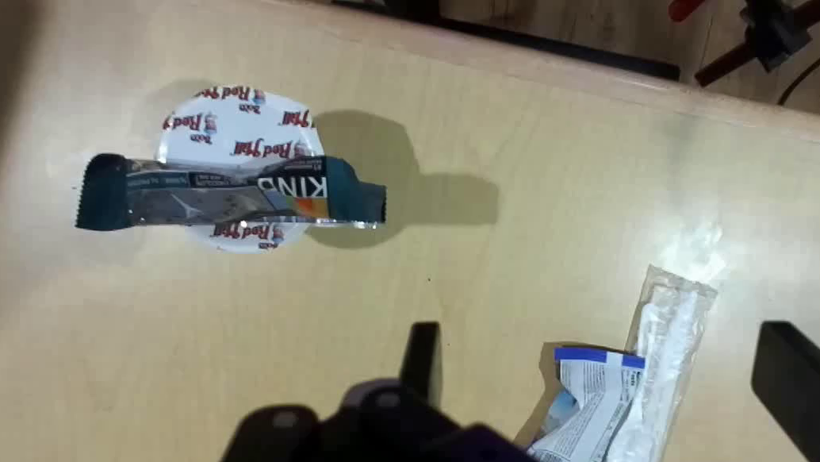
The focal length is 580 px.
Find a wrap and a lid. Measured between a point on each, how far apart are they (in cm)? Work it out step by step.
Wrap: at (227, 194), depth ≈ 31.9 cm
Lid: at (235, 131), depth ≈ 33.6 cm
Difference across the image ≈ 3.9 cm
Depth difference = 33.6 - 31.9 = 1.7 cm
Straight-line distance = sqrt(difference across the image^2 + depth difference^2) = sqrt(3.9^2 + 1.7^2) = 4.3 cm
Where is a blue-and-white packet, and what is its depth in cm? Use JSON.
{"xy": [588, 406], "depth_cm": 44.2}
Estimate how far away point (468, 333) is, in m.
0.449
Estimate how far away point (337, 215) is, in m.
0.321
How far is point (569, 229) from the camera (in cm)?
44.2
